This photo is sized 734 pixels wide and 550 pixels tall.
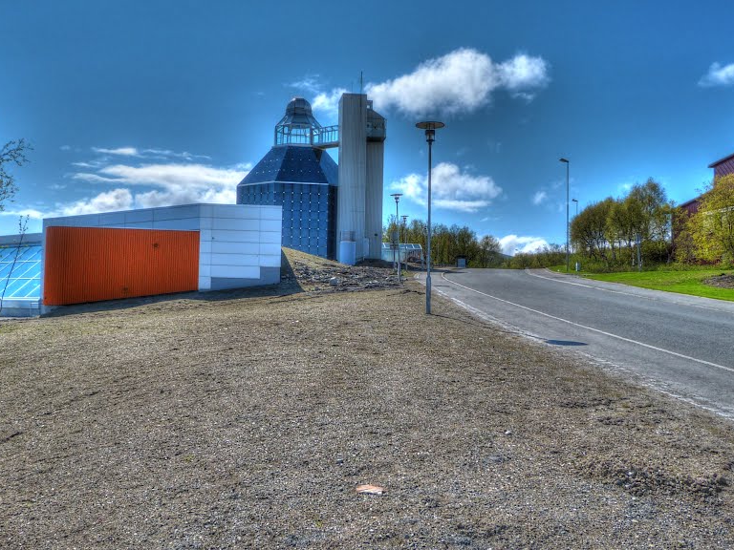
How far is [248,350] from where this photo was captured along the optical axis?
8341 millimetres

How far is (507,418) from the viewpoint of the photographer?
16.7 ft

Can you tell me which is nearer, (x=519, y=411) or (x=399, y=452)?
(x=399, y=452)

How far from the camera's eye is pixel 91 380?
7.21 meters

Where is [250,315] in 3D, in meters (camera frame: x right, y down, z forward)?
(-3.18, 1.11, 12.94)

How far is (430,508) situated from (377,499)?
0.38 metres

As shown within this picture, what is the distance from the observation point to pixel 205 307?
17225 mm

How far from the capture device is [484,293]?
19353 millimetres

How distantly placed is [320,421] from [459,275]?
26370 mm

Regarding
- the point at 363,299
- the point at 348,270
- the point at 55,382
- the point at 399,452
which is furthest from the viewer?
the point at 348,270

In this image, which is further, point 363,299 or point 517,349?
point 363,299

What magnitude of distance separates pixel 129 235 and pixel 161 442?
19564mm

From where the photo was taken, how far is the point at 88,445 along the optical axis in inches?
189

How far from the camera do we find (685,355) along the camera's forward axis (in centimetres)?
872

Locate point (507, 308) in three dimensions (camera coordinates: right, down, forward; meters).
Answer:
(4.38, 1.05, 14.94)

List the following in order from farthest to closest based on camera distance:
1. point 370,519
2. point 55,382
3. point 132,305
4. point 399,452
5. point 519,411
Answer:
point 132,305, point 55,382, point 519,411, point 399,452, point 370,519

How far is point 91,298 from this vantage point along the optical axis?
21.3 metres

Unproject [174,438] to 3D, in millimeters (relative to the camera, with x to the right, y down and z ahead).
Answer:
(-1941, 1647, 4750)

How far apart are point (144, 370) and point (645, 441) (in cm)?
679

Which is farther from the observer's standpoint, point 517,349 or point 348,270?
point 348,270

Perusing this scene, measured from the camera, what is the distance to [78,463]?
4.39 metres

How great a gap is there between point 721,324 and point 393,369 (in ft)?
32.2

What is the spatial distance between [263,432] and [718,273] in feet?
108
